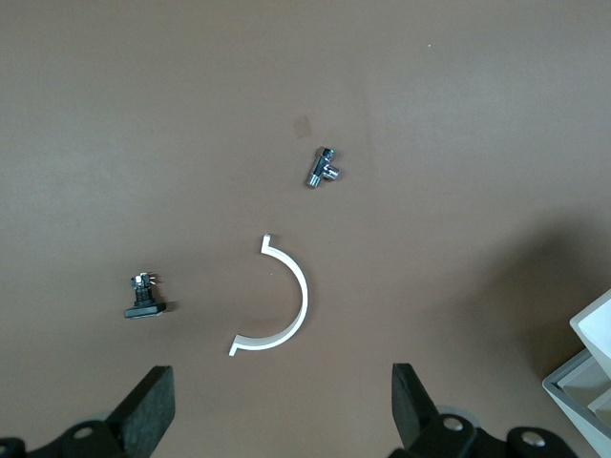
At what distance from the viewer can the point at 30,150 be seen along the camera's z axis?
0.529 metres

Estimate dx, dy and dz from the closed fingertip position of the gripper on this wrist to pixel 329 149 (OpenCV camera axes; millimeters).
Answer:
(41, -184, 374)

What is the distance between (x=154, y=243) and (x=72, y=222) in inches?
4.89

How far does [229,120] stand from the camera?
53.1 centimetres

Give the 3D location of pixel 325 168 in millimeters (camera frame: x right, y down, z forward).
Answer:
(24, -93, 531)

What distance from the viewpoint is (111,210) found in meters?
0.545

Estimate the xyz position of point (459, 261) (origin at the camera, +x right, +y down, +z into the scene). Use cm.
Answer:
(23.4, 4.5, 57.1)

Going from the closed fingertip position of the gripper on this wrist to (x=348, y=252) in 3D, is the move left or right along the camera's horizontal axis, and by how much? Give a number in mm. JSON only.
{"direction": "right", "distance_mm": 72}

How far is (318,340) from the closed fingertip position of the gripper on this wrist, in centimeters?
43.3

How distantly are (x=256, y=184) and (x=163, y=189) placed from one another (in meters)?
0.136

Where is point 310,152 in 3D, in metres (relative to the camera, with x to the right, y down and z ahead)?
(0.003, -0.118, 0.540)

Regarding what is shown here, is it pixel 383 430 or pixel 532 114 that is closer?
pixel 532 114

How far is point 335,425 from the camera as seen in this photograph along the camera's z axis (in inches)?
23.81

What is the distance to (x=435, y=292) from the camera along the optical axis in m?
0.577

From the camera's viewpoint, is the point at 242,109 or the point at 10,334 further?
the point at 10,334

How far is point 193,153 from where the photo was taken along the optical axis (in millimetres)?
536

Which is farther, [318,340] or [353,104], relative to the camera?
[318,340]

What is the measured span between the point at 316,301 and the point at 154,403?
45.0 cm

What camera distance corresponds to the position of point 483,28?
0.521 m

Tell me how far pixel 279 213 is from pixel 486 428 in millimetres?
498

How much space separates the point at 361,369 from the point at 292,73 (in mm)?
463

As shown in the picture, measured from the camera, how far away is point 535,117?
54.2cm

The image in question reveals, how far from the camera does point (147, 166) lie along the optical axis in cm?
53.7

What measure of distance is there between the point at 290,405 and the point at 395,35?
58.6 centimetres

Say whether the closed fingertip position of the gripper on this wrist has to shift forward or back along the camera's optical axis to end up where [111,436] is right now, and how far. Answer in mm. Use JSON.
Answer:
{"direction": "back", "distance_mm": 61}
